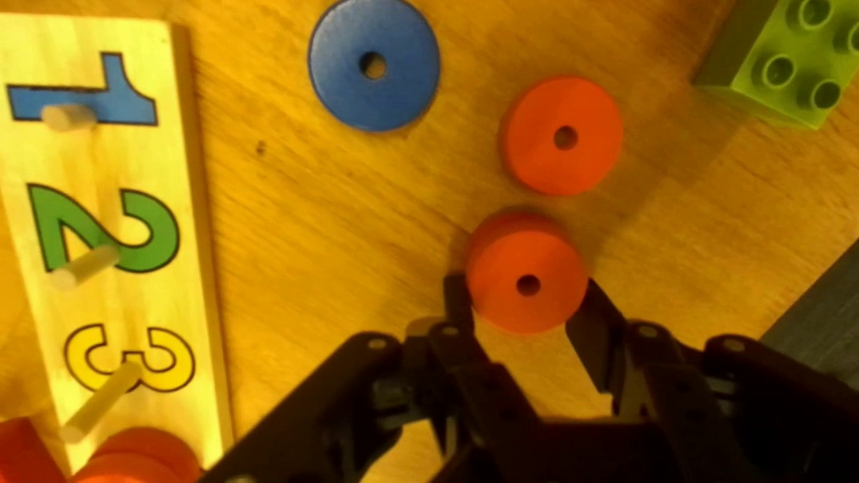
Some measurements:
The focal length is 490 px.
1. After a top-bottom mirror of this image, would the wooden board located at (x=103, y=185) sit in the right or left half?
Left
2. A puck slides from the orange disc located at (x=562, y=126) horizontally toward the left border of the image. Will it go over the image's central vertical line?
Yes
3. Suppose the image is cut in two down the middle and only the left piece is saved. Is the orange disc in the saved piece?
No
